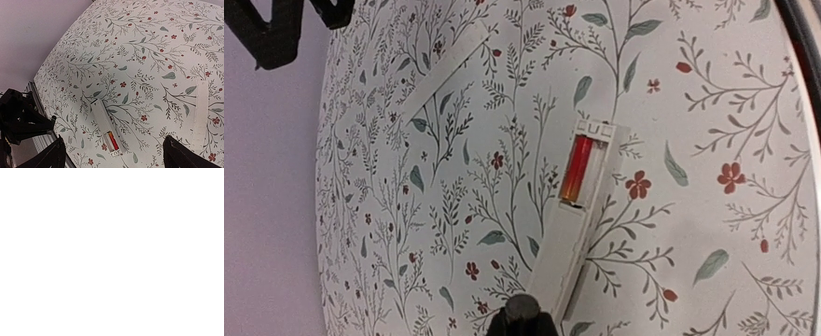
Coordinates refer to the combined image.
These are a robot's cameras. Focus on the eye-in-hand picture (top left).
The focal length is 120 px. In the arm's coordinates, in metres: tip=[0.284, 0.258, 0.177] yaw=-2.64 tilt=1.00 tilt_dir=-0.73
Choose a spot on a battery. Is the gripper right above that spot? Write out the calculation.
Battery: pixel (112, 140)
Where the gripper would land: (151, 138)
Error right in the image ≈ -0.082 m
Error up in the image ≈ 0.002 m
Image right, in the arm's axes = (cos(yaw), sin(yaw)) = (cos(-2.64), sin(-2.64)) = (-0.877, -0.481)
Image up, in the arm's axes = (-sin(yaw), cos(yaw)) = (0.481, -0.877)
Move = error right · image right + error up · image up = -0.082 · (-0.877, -0.481) + 0.002 · (0.481, -0.877) = (0.073, 0.038) m
Target = tip + move = (0.284, 0.258) + (0.073, 0.038) = (0.357, 0.296) m
Distance to move = √(0.073² + 0.038²) = 0.082 m
Lined up (within 0.02 m)? 0.082 ≥ 0.02, so no
